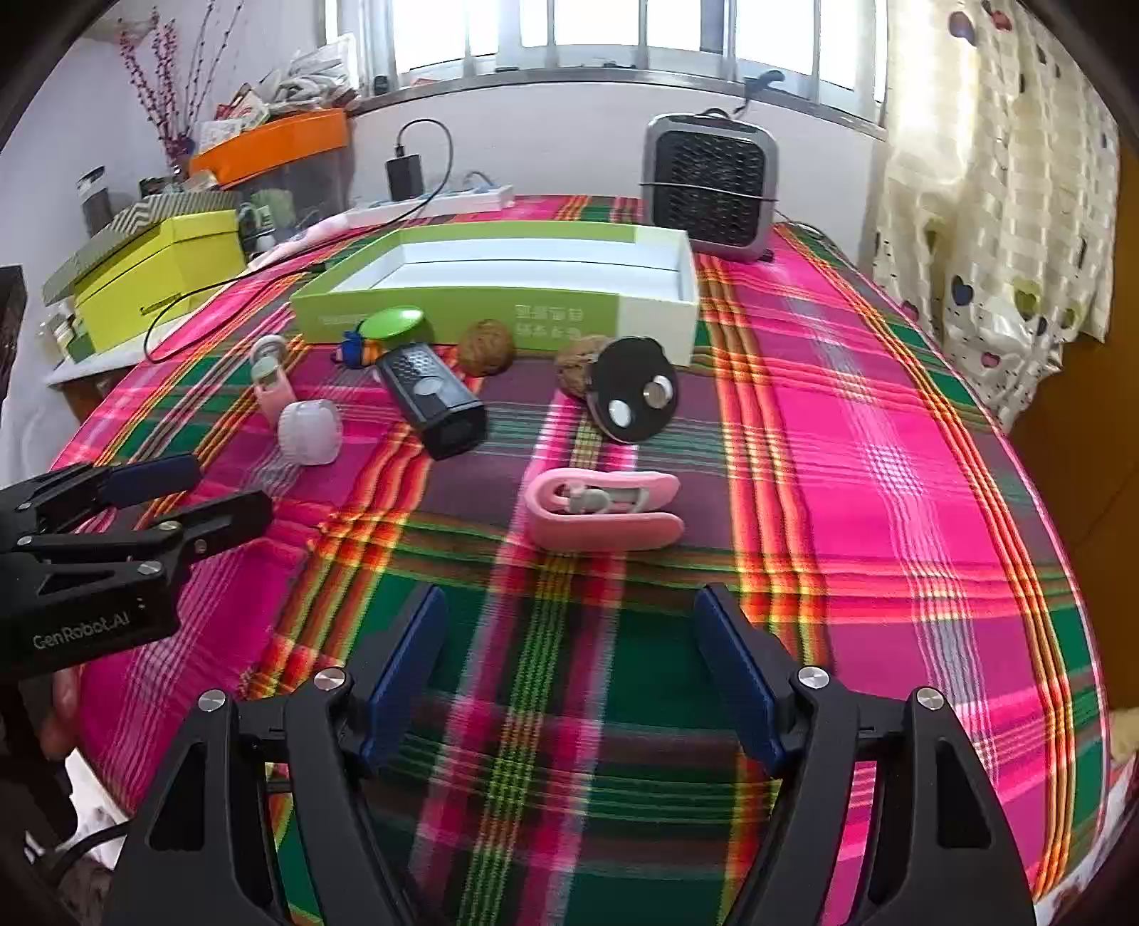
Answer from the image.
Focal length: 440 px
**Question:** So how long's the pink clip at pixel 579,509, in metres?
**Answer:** I'd guess 0.04 metres.

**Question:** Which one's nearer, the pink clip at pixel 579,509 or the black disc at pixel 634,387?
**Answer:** The pink clip is nearer the lens.

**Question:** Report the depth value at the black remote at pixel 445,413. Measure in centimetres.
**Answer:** The depth is 15 centimetres.

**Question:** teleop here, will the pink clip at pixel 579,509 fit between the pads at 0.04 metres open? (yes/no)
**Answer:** Yes

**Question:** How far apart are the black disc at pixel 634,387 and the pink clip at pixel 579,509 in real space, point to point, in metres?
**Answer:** Around 0.06 metres, point to point.

